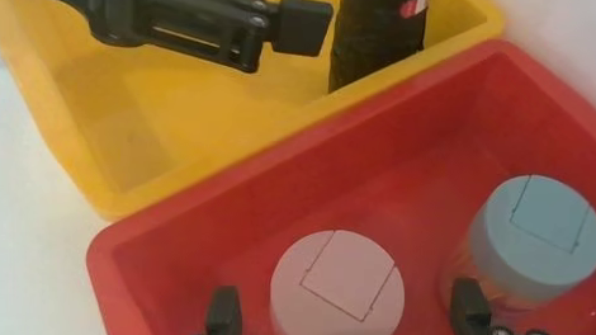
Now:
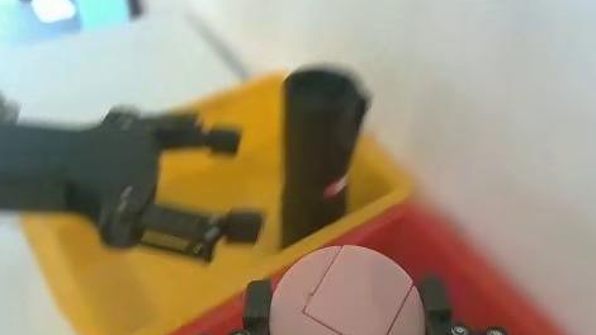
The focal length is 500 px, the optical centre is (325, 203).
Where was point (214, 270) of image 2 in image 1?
[246, 123]
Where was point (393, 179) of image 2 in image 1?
[482, 9]
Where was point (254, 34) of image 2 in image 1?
out of view
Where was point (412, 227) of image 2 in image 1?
[506, 71]
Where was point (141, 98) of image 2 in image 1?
out of view
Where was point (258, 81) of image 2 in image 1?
out of view
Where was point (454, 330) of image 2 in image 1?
on the gripper
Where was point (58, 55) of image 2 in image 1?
out of view
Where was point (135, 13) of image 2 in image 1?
out of view
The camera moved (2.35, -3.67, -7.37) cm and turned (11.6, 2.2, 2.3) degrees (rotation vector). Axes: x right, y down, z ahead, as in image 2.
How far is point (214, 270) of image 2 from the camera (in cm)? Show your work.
In image 1: (246, 123)
Lens distortion: small
Corrected for the turn = (246, 123) rotated by (-11.6, -2.2, -2.3) degrees = (226, 228)
Disparity in y = 228 − 270 = -42 px
Pixels from centre = 228 − 203 = 25 px
Depth = (focal length × move down − pixels from centre × move ahead) / disparity = (500 × (-3.67) − 25 × (-7.37)) / (-42) = (-1835 − (-184.25)) / (-42) = -1650.75 / (-42) = 39.3 cm
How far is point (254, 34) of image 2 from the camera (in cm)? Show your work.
In image 1: out of view, so can't triangulate
Depth by eye ≈ 52.0 cm
